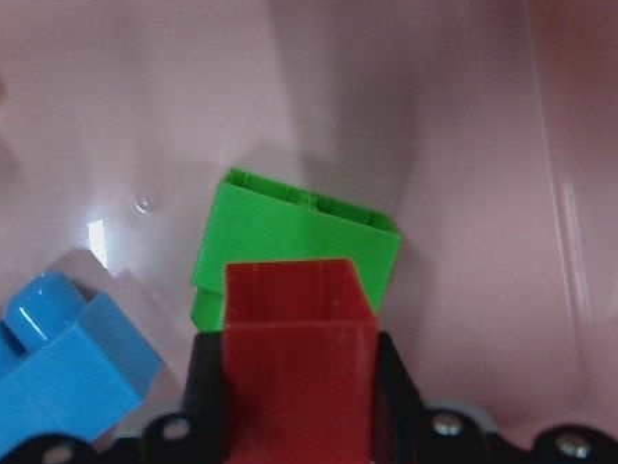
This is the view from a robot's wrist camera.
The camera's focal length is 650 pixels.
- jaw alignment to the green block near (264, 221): 5 millimeters left / 23 millimeters up
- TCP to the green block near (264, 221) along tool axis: 60 millimeters
